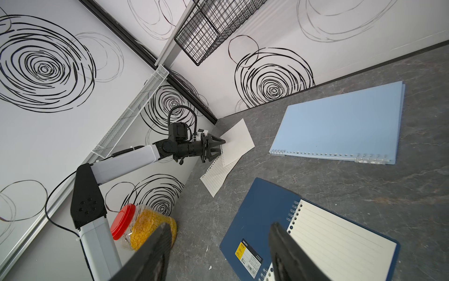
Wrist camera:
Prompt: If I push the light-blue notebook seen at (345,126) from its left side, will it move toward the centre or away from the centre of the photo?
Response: away from the centre

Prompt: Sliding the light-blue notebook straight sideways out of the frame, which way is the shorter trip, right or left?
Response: right

